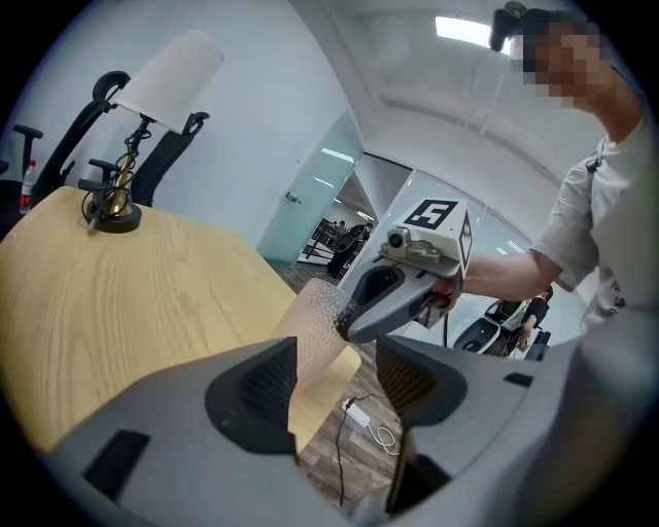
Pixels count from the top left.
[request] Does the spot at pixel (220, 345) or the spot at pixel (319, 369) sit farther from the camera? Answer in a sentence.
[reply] Comparing the spot at pixel (319, 369) and the spot at pixel (220, 345), the more distant object is the spot at pixel (220, 345).
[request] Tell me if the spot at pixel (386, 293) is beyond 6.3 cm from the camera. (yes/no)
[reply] yes
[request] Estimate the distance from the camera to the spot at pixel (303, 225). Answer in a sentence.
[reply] The camera depth at the spot at pixel (303, 225) is 231.1 cm.
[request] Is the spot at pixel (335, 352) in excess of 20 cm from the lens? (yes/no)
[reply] no
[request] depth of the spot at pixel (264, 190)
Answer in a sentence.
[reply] The depth of the spot at pixel (264, 190) is 151.3 cm.
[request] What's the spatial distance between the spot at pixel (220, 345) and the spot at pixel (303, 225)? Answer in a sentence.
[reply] A string stretched from the spot at pixel (220, 345) to the spot at pixel (303, 225) would measure 226.4 cm.
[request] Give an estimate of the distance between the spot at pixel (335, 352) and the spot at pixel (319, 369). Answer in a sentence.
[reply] Taking depth into account, the spot at pixel (335, 352) and the spot at pixel (319, 369) are 2.1 cm apart.
